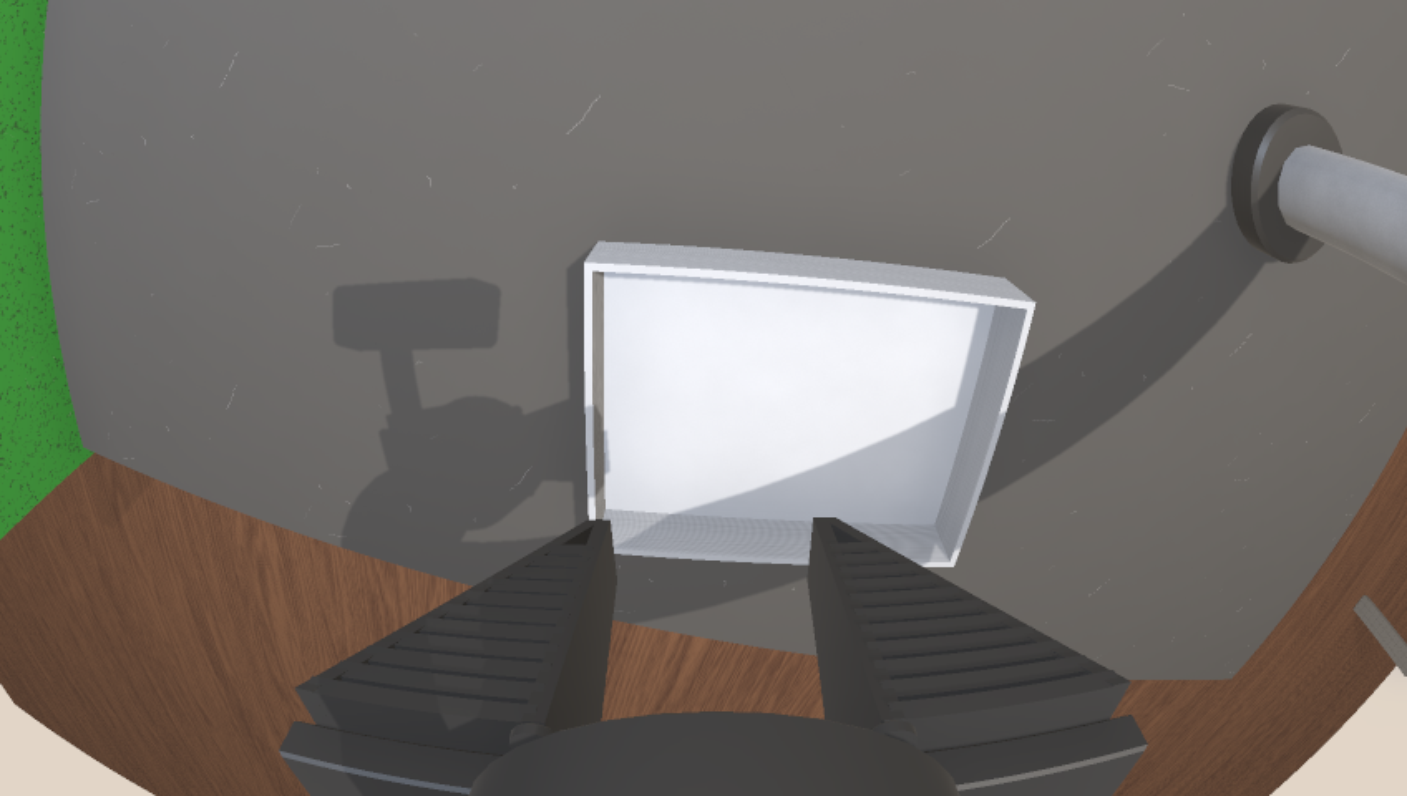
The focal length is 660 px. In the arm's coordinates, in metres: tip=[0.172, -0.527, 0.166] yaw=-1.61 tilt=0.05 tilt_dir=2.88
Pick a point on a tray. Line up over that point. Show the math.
Tray: pixel (790, 400)
Spot straight below the gripper: (713, 276)
Offset right in the image: about 0.037 m
Offset up in the image: about -0.074 m
Image right, in the arm's axes = (cos(yaw), sin(yaw)) = (cos(-1.61), sin(-1.61)) = (-0.039, -0.999)
Image up, in the arm's axes = (-sin(yaw), cos(yaw)) = (0.999, -0.039)
Move = offset right * image right + offset up * image up = 0.037 * (-0.039, -0.999) + (-0.074) * (0.999, -0.039) = (-0.075, -0.034) m
Target = tip + move = (0.172, -0.527) + (-0.075, -0.034) = (0.097, -0.561) m
Length of the move = sqrt((-0.075)^2 + (-0.034)^2) = 0.082 m
Lined up before moving (within 0.02 m)? 0.082 >= 0.02, so no
